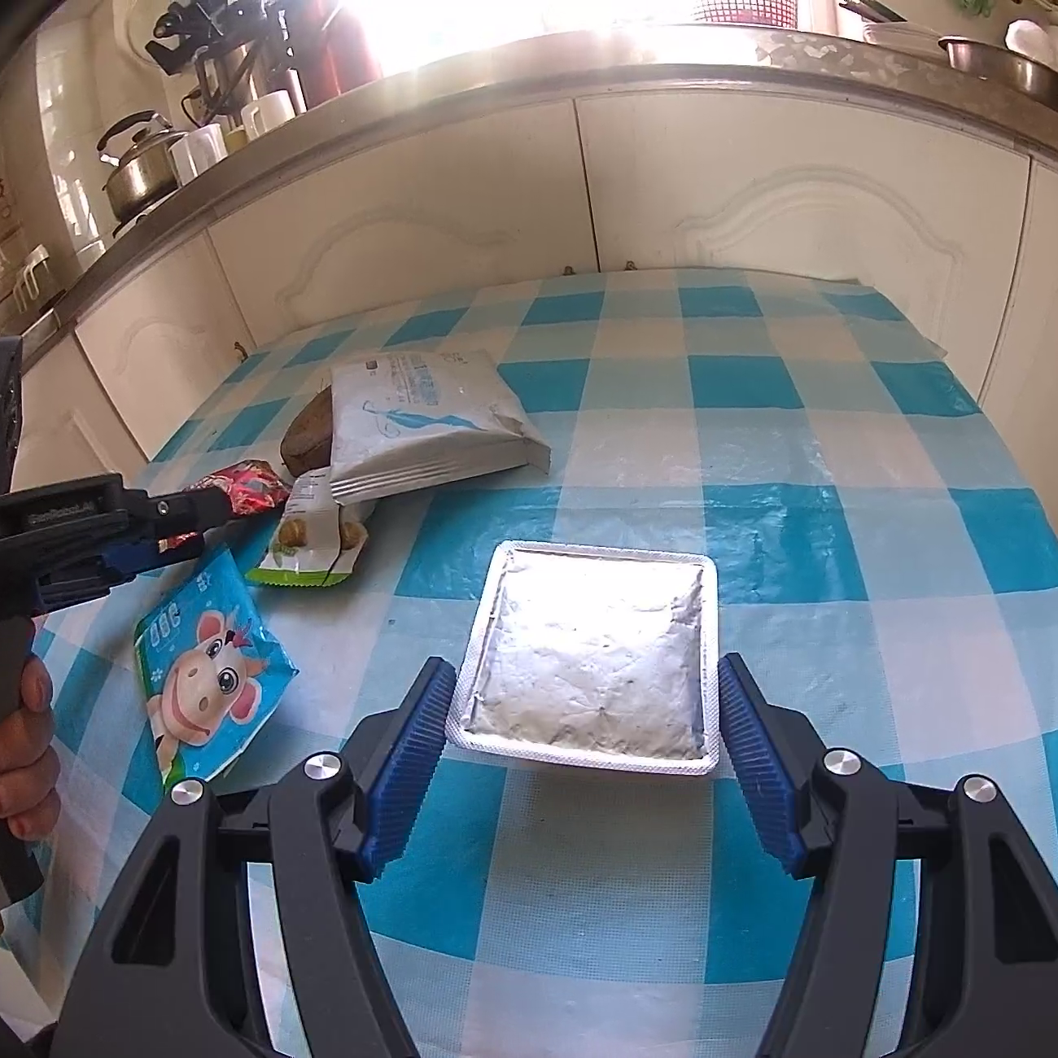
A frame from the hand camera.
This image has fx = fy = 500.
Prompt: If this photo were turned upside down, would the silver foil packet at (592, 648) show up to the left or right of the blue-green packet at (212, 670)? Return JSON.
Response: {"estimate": "left"}

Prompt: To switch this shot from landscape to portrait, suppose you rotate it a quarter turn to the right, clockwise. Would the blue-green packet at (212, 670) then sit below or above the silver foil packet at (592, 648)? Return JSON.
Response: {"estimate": "above"}

